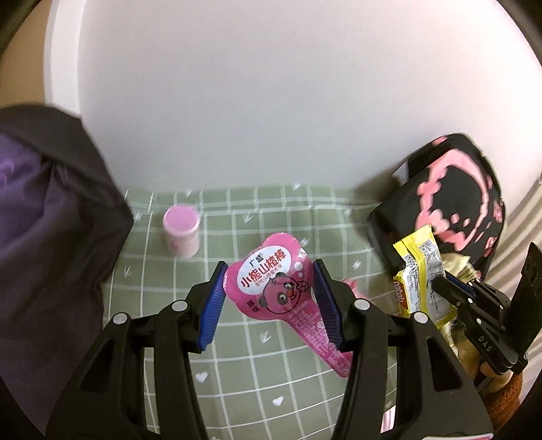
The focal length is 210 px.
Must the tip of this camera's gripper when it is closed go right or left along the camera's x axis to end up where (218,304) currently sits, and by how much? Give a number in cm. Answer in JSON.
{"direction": "left", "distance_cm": 2.6}

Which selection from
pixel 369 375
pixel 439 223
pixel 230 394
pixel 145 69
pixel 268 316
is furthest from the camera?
pixel 439 223

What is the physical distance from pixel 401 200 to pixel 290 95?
0.819 ft

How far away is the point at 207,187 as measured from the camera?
349 millimetres

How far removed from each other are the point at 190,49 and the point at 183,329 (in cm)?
26.3

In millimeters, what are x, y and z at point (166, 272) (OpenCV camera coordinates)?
(-151, 81, 273)

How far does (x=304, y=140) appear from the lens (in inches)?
11.70

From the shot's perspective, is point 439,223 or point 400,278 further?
point 439,223

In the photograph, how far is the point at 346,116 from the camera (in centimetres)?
26.7

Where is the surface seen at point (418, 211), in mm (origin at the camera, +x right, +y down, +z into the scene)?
(288, -12, 325)

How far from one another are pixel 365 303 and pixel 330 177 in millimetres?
317

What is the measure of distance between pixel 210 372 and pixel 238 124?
0.332 metres

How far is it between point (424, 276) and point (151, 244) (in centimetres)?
36.4

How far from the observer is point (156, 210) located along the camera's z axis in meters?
0.327

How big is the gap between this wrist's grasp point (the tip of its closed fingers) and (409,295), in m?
0.135

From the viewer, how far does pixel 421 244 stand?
0.537 ft

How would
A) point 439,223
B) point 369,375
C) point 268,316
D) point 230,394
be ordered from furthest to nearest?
1. point 439,223
2. point 230,394
3. point 268,316
4. point 369,375

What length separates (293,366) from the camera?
0.238 metres

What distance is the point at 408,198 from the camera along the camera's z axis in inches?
12.02

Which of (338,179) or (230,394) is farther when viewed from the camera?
(338,179)

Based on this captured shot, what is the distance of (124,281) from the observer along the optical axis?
0.239 m

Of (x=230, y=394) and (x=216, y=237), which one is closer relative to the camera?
(x=230, y=394)

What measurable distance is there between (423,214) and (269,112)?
0.342 metres

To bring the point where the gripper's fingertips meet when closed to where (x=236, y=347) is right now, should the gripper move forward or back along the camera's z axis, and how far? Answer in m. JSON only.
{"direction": "forward", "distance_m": 0.107}

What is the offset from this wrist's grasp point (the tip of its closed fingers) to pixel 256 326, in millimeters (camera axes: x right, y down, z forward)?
(-17, 118, 135)

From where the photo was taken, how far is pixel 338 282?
96 mm

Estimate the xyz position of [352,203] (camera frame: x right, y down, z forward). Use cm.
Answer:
(16.2, -2.7, 38.3)
